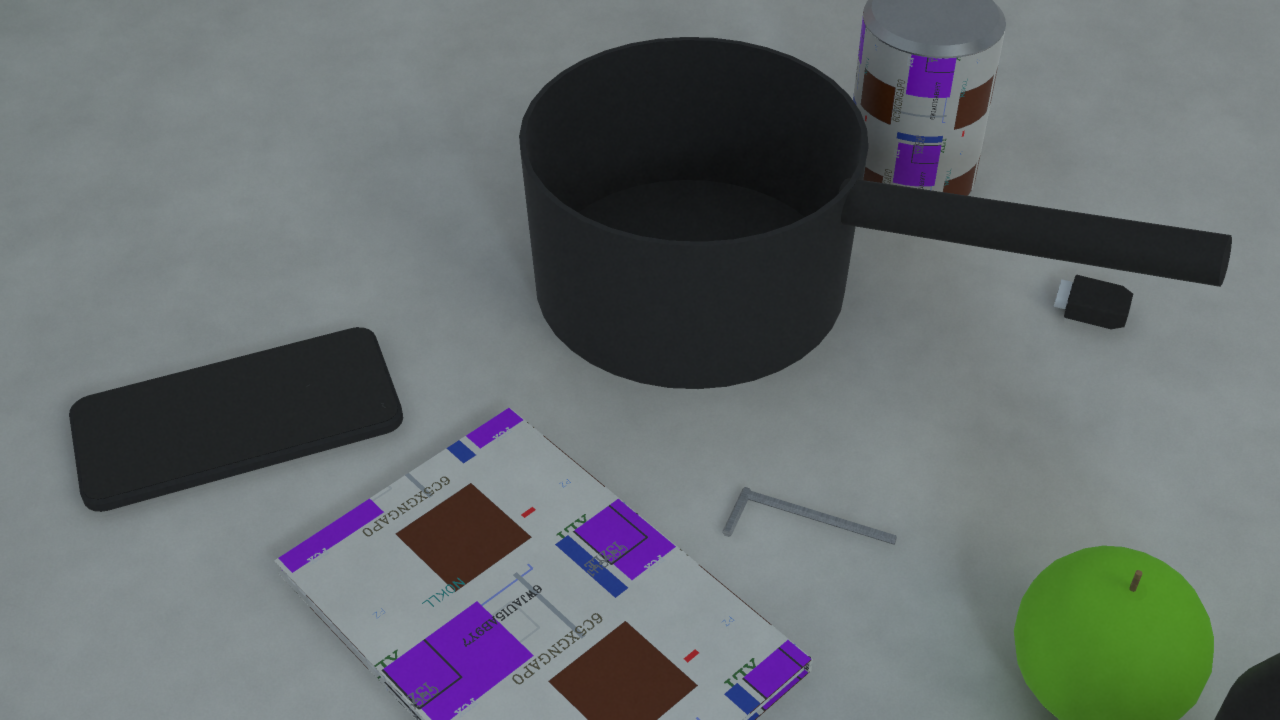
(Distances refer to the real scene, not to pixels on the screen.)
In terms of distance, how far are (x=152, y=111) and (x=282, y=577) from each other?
379 millimetres

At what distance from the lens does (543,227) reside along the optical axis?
0.692 meters

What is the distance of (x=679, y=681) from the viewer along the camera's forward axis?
0.585m

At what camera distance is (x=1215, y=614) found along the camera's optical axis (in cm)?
61.8

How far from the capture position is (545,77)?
907 millimetres

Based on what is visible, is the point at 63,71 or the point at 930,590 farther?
the point at 63,71

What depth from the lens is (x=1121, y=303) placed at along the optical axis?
0.738 meters

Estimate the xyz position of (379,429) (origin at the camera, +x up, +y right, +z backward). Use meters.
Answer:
(-0.033, -0.124, -0.689)

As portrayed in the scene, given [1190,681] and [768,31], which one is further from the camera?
[768,31]

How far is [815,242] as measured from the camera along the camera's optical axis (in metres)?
0.672

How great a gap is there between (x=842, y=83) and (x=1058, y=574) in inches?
16.77

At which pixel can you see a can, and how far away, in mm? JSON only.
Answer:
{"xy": [927, 89], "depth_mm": 746}

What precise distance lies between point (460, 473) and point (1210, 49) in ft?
1.885

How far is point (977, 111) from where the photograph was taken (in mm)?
766

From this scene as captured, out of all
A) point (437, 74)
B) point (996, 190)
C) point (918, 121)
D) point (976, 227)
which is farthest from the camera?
point (437, 74)

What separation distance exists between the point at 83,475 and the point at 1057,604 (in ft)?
1.422

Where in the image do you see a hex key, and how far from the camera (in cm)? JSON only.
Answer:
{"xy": [803, 512], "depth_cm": 65.5}

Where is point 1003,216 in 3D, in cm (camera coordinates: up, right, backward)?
(6.4, 16.1, -64.0)

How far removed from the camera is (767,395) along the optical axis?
711 millimetres
